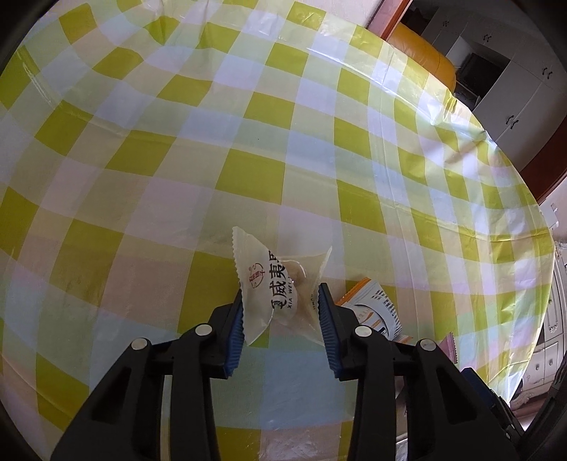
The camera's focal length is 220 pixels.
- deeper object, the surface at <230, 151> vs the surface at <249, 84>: surface at <249, 84>
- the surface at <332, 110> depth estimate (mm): 264
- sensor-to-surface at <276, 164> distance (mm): 205
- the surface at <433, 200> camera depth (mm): 273
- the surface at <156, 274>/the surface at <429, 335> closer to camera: surface at <156, 274>
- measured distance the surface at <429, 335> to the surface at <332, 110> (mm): 301
